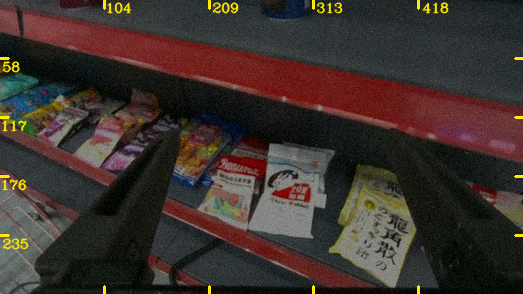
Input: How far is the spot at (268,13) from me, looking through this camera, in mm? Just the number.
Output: 350
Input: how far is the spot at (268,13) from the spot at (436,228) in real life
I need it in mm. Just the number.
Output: 335
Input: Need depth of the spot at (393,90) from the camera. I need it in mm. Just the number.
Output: 238
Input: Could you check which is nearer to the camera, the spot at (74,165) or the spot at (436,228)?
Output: spot at (436,228)
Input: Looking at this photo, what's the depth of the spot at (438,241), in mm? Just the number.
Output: 88
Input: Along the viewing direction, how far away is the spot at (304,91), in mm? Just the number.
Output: 270
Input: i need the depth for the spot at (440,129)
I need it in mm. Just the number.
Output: 235
